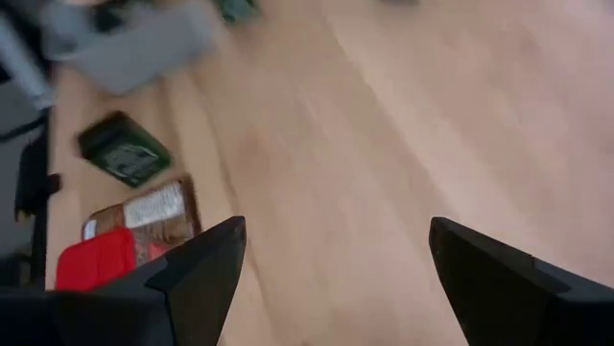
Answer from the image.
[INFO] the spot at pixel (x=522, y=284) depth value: 7 centimeters
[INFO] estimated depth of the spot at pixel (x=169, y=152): 38 centimeters
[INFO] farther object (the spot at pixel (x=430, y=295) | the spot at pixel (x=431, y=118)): the spot at pixel (x=431, y=118)
